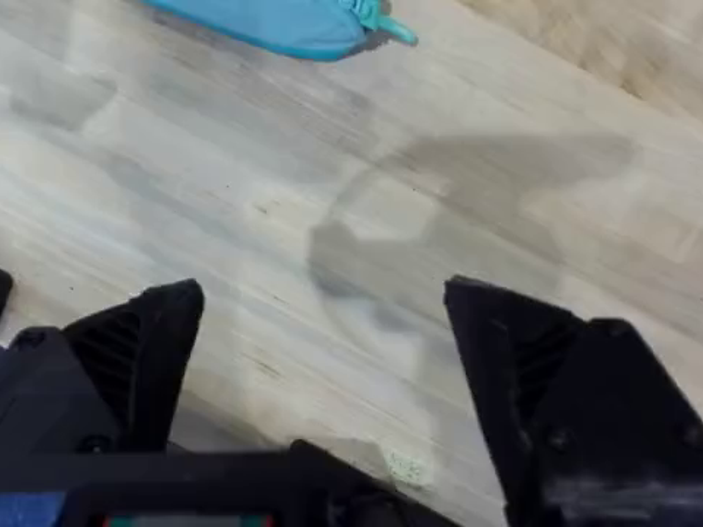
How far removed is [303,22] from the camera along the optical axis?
0.376 metres

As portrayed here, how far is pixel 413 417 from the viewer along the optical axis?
47.5cm

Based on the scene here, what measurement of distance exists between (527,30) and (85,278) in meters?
0.422

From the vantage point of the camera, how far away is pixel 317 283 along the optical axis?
1.498 feet

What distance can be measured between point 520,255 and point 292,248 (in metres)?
0.186

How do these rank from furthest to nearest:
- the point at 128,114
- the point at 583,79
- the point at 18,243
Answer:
the point at 18,243
the point at 128,114
the point at 583,79

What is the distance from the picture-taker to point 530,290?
0.445m

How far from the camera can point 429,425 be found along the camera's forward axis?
1.559ft

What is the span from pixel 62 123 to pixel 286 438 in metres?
0.341

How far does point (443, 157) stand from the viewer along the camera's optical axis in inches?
16.81

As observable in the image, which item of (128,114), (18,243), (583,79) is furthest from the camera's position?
(18,243)

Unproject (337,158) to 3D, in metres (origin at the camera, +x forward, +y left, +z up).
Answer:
(0.434, 0.012, 0.085)

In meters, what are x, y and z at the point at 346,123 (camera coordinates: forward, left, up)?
(0.428, 0.004, 0.112)

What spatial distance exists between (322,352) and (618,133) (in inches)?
11.46

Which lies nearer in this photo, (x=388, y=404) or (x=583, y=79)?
(x=583, y=79)

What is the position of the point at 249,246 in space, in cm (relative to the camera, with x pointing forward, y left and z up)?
(45.4, 8.7, 1.5)

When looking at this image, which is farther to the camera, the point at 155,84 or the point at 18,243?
the point at 18,243

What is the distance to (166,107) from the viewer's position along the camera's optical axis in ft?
1.429

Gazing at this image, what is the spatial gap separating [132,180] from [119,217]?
3.5 cm

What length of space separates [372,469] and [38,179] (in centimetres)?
39.4

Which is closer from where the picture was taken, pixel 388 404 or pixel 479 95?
pixel 479 95

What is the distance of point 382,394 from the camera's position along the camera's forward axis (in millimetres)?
472

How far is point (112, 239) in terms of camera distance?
1.518 feet
